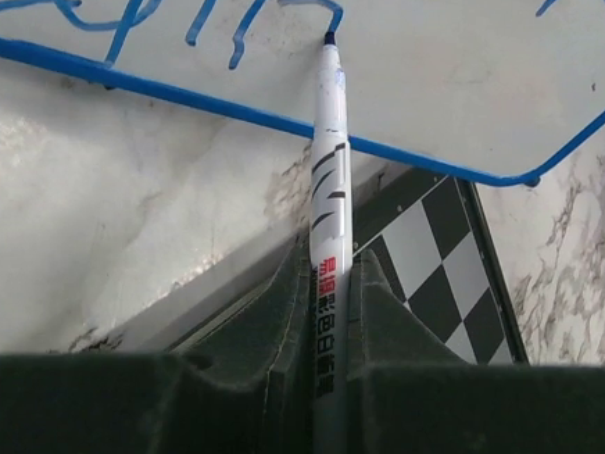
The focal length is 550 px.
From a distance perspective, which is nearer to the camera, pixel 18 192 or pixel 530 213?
pixel 18 192

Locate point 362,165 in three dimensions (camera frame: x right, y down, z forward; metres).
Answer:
(0.030, -0.031, 0.268)

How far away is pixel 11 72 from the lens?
0.537 ft

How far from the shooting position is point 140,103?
0.190 m

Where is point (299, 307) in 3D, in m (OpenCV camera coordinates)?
(0.000, 0.014, 0.097)

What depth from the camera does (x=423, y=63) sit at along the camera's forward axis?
154mm

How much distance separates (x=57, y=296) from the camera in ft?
0.559

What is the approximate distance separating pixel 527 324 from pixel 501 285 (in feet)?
0.300

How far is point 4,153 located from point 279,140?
0.339 feet

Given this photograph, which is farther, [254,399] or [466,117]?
[466,117]

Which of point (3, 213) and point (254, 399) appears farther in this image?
point (3, 213)

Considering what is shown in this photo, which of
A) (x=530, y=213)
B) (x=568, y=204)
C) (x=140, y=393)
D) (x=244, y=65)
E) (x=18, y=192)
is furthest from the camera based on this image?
(x=568, y=204)

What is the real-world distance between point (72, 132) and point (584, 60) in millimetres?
165

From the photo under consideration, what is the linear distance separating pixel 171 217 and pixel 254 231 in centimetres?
3.7

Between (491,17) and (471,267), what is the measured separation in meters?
0.174

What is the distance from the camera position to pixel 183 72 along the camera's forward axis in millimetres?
141

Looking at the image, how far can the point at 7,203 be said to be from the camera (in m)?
0.162

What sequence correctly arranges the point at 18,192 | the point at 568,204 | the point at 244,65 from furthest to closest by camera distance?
the point at 568,204
the point at 18,192
the point at 244,65

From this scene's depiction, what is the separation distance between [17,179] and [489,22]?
14.2 centimetres

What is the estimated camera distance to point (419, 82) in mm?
161

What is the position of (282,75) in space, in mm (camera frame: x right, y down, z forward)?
(-5, -42, 149)

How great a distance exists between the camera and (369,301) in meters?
0.099

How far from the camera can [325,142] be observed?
136 mm
